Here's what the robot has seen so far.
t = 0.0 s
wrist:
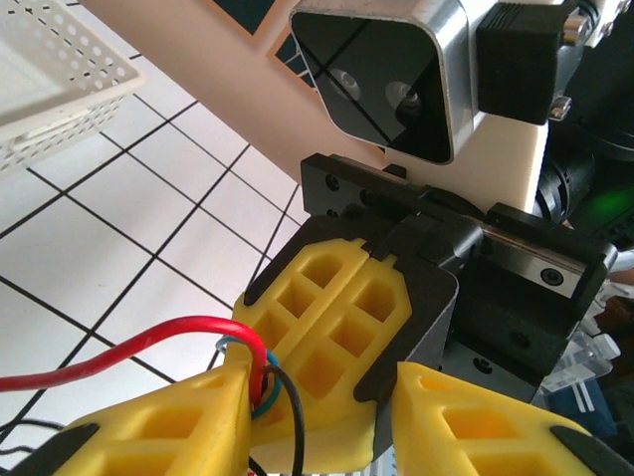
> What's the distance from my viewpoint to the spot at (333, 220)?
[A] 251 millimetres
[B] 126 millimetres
B
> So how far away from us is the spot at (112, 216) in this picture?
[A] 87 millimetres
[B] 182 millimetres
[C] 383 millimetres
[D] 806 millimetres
C
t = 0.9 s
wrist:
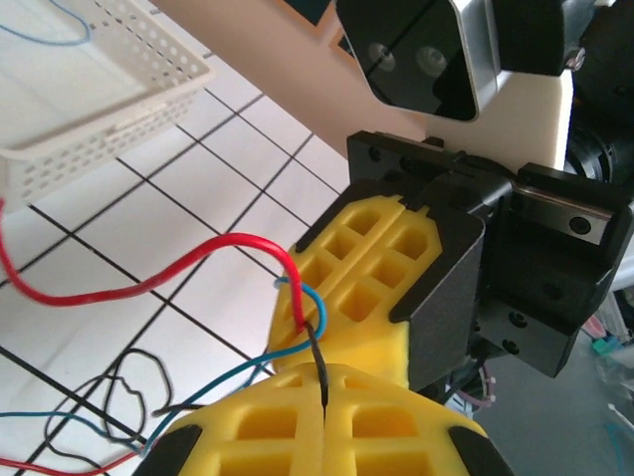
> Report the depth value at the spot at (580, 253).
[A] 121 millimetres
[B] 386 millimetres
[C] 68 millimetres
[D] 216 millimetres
A
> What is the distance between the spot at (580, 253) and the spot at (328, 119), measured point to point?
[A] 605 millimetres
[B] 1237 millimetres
A
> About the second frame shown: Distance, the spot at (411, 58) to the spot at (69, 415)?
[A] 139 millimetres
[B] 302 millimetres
B
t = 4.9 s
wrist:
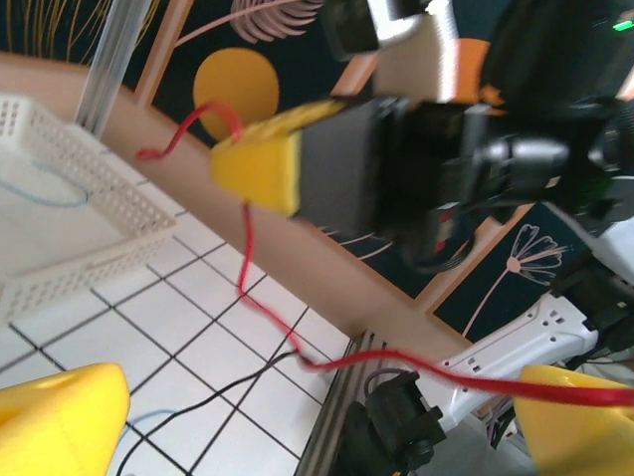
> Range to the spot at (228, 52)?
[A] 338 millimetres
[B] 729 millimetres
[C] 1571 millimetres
B
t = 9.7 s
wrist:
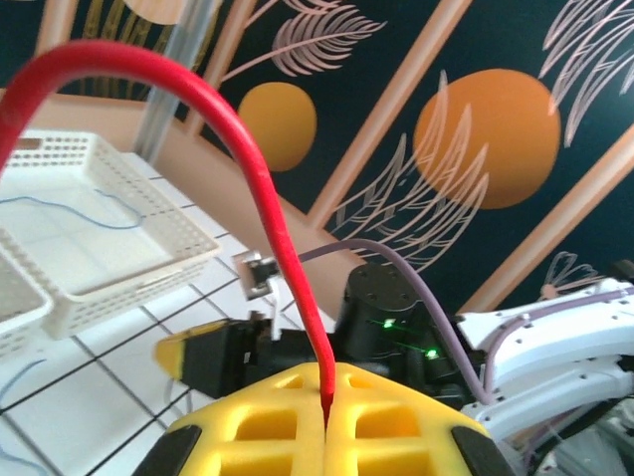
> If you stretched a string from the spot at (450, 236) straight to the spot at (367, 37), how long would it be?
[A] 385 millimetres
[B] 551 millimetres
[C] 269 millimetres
A
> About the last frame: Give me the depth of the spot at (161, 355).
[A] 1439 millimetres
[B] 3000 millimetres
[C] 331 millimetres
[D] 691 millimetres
C
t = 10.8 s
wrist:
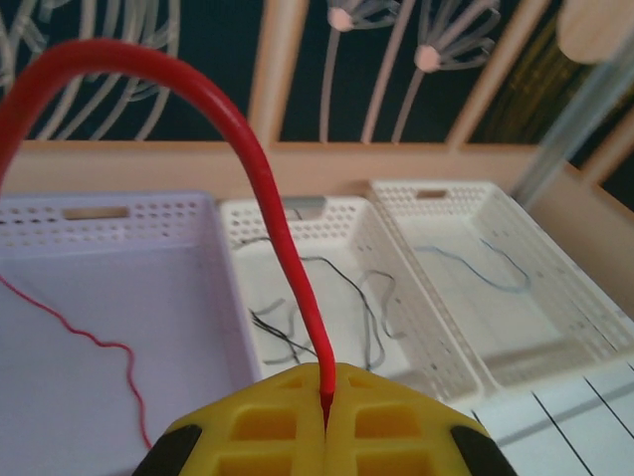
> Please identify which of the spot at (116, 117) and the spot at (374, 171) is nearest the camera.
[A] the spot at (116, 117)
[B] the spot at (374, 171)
A
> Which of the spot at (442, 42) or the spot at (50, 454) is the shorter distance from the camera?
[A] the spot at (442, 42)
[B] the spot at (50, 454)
B
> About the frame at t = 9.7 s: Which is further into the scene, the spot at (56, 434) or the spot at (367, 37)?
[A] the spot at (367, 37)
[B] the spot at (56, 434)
A
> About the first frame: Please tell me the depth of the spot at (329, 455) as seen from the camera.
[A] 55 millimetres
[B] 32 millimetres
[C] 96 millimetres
C
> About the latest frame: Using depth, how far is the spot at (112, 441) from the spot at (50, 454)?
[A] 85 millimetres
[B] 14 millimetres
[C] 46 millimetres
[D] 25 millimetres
C
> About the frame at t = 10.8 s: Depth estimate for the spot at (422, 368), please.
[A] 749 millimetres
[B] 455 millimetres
B
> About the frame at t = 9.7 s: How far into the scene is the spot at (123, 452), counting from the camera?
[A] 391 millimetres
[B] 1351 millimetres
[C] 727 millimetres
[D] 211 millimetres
A
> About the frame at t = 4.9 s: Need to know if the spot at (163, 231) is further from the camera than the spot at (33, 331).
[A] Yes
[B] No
A
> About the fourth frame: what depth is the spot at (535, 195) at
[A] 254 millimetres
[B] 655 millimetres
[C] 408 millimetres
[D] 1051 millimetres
B
